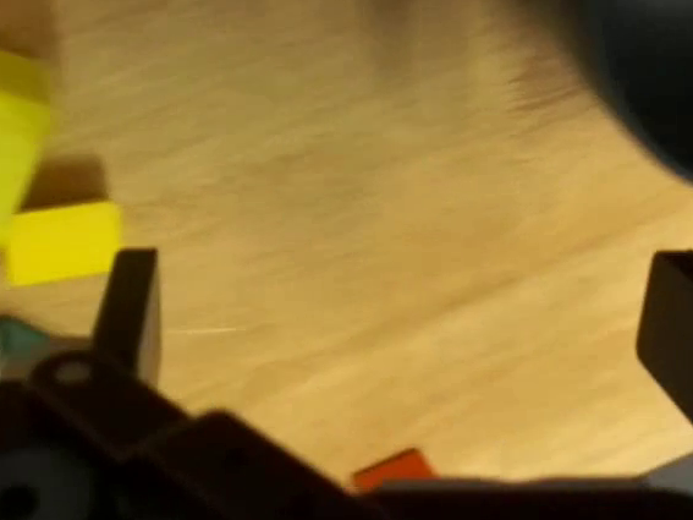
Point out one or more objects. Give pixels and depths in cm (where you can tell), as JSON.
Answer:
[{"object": "small red block", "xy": [395, 470]}, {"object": "short yellow block", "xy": [64, 242], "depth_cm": 21.7}]

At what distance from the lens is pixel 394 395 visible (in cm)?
32.4

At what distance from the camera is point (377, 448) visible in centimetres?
33.7

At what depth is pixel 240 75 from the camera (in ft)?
0.748

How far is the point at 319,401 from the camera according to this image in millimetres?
311

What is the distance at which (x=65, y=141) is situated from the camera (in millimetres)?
219

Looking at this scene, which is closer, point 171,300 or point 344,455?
point 171,300

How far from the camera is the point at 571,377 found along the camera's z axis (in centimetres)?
35.9

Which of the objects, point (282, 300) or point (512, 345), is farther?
point (512, 345)

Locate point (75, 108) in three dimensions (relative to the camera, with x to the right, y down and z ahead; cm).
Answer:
(-6.7, -3.8, 21.5)

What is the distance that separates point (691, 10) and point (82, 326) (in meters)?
0.192

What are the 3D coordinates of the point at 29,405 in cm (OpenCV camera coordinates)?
(-3.9, 1.8, 10.8)

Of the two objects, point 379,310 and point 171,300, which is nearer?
point 171,300

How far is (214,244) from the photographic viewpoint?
255 mm

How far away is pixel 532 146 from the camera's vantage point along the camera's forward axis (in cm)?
28.2

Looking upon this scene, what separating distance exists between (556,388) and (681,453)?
0.326 feet

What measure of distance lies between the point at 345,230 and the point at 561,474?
0.181m
